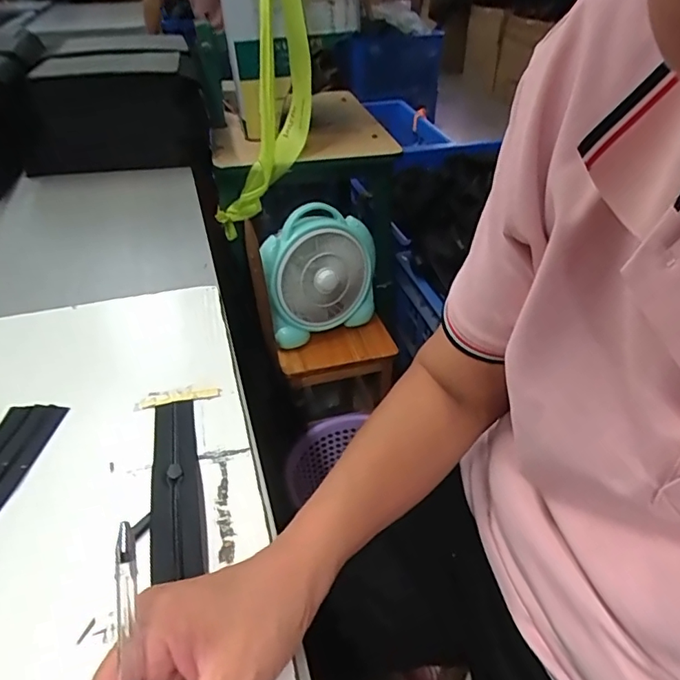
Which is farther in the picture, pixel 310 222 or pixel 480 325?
pixel 310 222

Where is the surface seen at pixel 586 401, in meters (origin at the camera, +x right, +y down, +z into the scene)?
(0.126, 0.032, 0.269)

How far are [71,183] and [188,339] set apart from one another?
1.356 ft

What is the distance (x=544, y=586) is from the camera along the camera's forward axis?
340 mm

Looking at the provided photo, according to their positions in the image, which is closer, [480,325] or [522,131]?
[522,131]

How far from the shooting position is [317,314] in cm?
100.1

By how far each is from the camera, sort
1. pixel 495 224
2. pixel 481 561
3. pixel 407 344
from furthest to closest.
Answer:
1. pixel 407 344
2. pixel 481 561
3. pixel 495 224

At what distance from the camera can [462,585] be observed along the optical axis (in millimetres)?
409

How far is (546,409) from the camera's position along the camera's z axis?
0.958 feet

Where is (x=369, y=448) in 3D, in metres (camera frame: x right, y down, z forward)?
(0.020, 0.073, 0.352)

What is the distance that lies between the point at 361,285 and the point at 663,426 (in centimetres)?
79.3

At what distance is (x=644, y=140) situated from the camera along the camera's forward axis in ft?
0.688

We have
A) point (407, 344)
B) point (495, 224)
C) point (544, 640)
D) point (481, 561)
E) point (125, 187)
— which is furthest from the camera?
point (407, 344)

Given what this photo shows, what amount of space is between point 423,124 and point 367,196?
0.799 meters

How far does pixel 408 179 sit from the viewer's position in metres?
1.569

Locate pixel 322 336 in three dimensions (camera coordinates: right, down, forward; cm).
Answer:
(-3.4, -0.6, 101.7)

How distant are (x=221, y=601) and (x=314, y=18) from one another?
92.8cm

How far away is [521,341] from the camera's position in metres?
0.292

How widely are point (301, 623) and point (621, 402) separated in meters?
0.191

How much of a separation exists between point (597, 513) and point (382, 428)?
145mm

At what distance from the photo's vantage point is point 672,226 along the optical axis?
7.82 inches

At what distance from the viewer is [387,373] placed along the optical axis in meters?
1.025

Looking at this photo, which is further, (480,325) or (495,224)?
(480,325)
